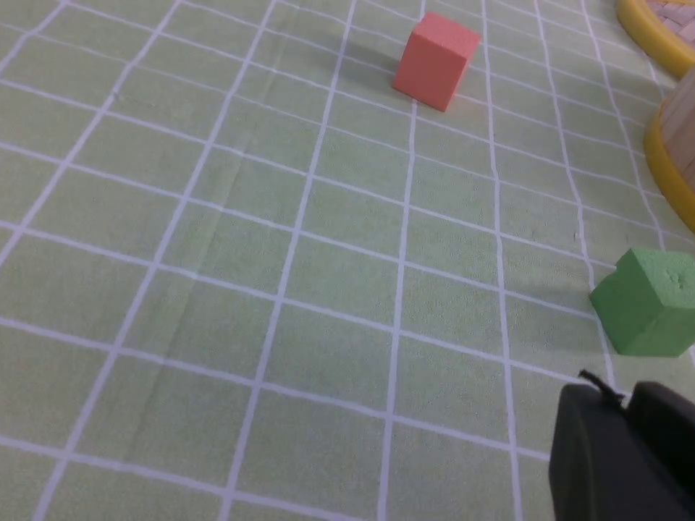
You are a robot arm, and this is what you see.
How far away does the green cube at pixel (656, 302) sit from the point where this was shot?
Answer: 26.7 centimetres
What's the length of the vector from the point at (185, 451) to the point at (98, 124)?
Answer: 15.9 centimetres
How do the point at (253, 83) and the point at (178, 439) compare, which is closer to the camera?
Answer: the point at (178, 439)
